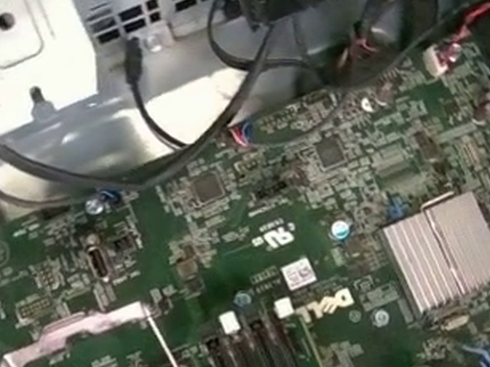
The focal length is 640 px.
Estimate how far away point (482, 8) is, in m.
0.263
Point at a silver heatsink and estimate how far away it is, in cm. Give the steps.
Position in the image: (446, 249)
Edge pixels: (425, 210), (465, 295)
Apparent size = √((465 - 425)² + (295 - 210)²) = 94 px
Physical size ≈ 4.2 cm
Distance from the camera = focal length × physical size / apparent size = 640 × 4.2 / 94 = 28.6 cm
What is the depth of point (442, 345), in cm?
28.7
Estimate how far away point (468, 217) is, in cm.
28.0
